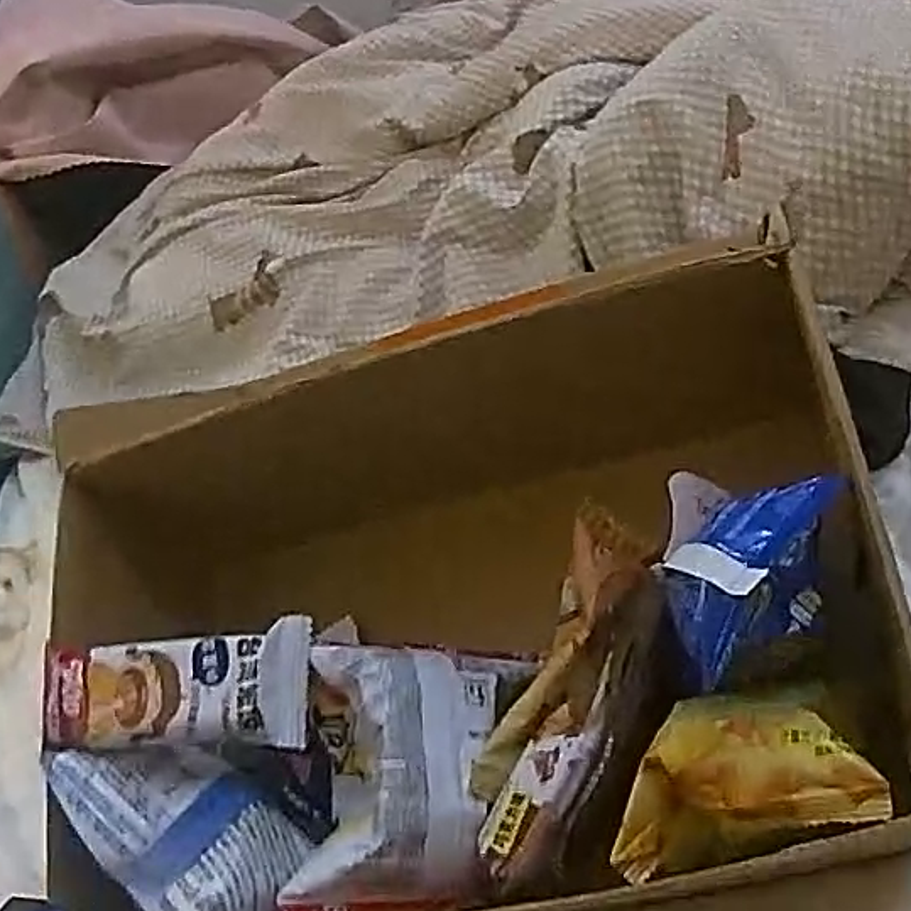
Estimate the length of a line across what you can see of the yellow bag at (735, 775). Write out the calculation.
Real size ~ 4.7 cm
Edge pixels: (714, 697), (757, 853)
Size in the image = sqrt((757 - 714)**2 + (853 - 697)**2) = 162 px
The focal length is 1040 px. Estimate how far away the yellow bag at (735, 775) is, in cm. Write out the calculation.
Depth = focal length * real size / size in the image = 1040 * 4.7 / 162 = 30.2 cm
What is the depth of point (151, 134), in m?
1.002
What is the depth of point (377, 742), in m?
0.325
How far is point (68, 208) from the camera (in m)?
0.960
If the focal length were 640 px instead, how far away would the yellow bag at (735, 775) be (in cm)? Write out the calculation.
Depth = focal length * real size / size in the image = 640 * 4.7 / 162 = 18.6 cm
